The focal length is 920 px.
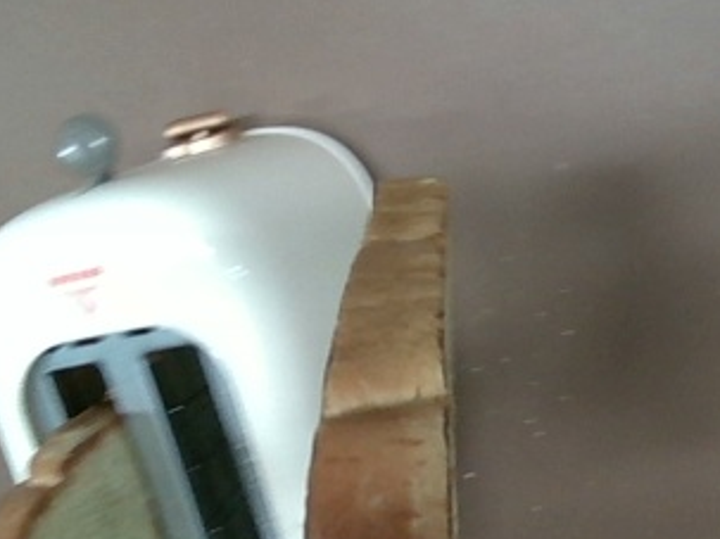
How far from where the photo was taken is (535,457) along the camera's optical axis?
48.7 cm

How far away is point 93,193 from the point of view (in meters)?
0.344

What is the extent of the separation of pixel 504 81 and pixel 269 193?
0.139m

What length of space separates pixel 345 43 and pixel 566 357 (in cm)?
19.4

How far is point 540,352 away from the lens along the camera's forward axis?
0.471m

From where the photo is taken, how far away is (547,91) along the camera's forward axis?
1.428 ft

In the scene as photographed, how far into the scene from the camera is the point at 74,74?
1.643 ft

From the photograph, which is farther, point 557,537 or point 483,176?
point 557,537

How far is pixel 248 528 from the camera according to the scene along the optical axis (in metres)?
0.375

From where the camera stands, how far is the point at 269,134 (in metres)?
0.447

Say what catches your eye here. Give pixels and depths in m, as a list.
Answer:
- slice (388, 452): 0.118 m

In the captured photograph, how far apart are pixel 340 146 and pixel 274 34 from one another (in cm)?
6.6

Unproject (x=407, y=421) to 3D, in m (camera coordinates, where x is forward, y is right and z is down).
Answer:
(0.124, 0.007, 0.020)

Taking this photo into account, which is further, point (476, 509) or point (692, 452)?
point (476, 509)

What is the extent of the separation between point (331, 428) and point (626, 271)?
0.352 metres

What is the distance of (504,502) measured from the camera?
0.499 m

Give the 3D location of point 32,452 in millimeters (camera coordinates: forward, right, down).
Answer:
(371, -126, 71)

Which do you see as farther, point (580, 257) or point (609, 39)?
point (580, 257)
